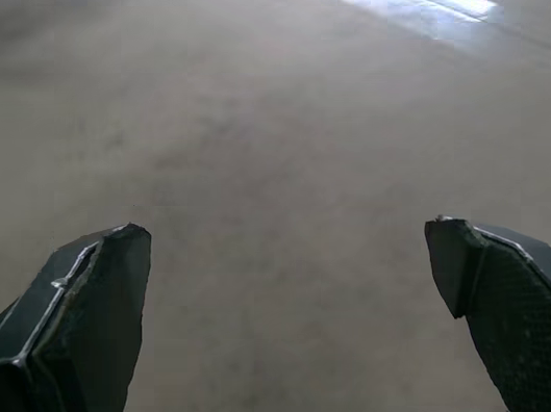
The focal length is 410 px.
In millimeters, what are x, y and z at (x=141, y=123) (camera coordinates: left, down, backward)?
(68, -42, -204)

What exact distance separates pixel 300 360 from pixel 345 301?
0.083ft

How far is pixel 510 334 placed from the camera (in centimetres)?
7.5

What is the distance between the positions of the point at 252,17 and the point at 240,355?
21.1cm

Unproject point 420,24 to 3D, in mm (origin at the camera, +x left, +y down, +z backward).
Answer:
(-87, -109, -245)

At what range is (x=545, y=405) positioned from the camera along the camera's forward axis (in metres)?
0.067

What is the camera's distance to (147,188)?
17.9 cm

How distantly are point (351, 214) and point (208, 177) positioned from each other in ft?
0.210

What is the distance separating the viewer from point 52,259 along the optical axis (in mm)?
72

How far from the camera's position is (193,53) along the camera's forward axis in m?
0.237

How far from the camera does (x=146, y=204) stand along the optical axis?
174mm

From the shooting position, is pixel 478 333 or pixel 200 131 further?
pixel 200 131

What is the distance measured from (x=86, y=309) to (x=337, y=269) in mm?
100

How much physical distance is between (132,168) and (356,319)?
11.9 centimetres

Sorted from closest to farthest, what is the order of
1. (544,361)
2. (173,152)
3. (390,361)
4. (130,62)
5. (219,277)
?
(544,361), (390,361), (219,277), (173,152), (130,62)

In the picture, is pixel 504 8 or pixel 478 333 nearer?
pixel 478 333

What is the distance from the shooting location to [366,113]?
0.656 ft

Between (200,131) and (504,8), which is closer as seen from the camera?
(200,131)

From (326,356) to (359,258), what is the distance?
0.038 meters

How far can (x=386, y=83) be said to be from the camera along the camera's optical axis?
0.698 feet

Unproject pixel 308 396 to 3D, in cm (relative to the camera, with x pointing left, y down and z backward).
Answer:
(-1.0, 5.6, -12.2)

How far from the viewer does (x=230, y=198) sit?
0.174 meters

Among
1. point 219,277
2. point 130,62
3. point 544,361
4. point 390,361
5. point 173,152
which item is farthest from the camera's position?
point 130,62
